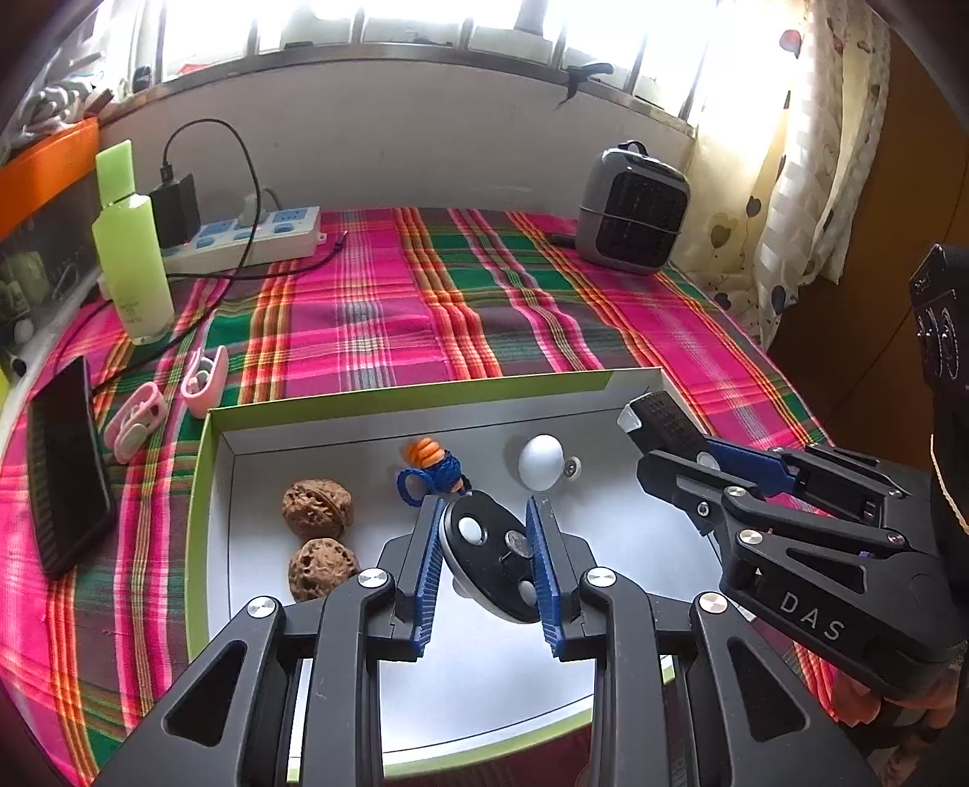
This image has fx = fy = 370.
Prompt: Is the white knob narrow enough to grasp if the fingers open to 1 centimeter?
Response: no

Prompt: Using the wrist camera's axes, express the position of the black round disc near (494, 554) relative to the blue-orange toy near (433, 476) as left/right, up/down and forward/back distances. In centimetres, please. Use signs: + is right and up and forward.
Response: (+2.4, -1.4, -5.3)

Prompt: camera frame: the location of the blue-orange toy near (433, 476) relative to the white knob near (542, 464), as left/right, up/down, forward/back distances? In centimetres, please. Positive means right and up and forward.
Response: (-4.7, -0.4, -0.9)

